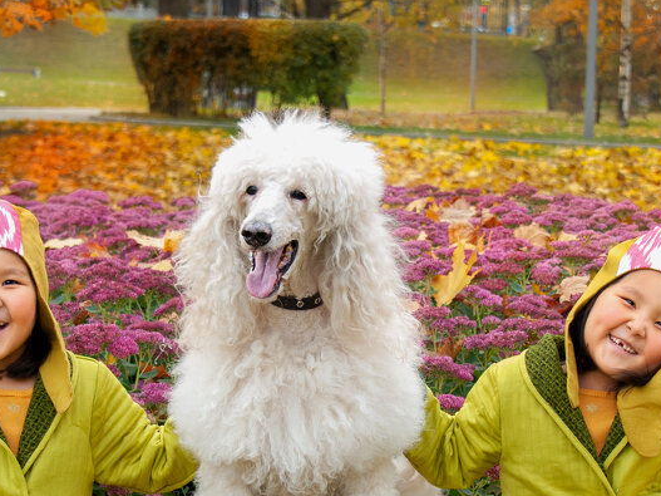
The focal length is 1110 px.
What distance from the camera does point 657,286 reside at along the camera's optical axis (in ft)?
9.60

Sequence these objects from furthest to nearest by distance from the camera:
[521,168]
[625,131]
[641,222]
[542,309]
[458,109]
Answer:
[458,109]
[625,131]
[521,168]
[641,222]
[542,309]

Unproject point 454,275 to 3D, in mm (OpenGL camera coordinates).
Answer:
(498, -111, -4436)

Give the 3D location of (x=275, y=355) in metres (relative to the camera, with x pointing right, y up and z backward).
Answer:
(-0.15, -0.29, -2.96)

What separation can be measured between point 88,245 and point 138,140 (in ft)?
29.8

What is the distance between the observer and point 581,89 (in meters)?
37.5

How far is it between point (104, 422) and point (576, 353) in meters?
1.36

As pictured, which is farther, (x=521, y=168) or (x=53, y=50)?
(x=53, y=50)

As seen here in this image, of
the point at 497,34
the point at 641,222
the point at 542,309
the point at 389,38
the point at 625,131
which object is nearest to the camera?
the point at 542,309

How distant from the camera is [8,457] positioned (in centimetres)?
303

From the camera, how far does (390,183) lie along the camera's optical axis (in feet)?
27.4

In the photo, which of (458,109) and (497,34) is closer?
(458,109)

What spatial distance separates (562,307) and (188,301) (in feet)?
5.48

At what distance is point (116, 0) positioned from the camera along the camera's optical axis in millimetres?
16047

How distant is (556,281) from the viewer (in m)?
4.40

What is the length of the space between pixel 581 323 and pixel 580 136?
1758 cm

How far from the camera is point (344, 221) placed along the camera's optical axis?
289 centimetres

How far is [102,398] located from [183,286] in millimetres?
402

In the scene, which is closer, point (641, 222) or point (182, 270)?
point (182, 270)

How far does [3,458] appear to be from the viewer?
9.97ft

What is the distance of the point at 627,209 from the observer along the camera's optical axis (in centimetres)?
589

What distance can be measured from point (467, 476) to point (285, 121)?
3.73 feet

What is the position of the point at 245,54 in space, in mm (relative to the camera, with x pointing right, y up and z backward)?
(-1428, 3245, -19221)
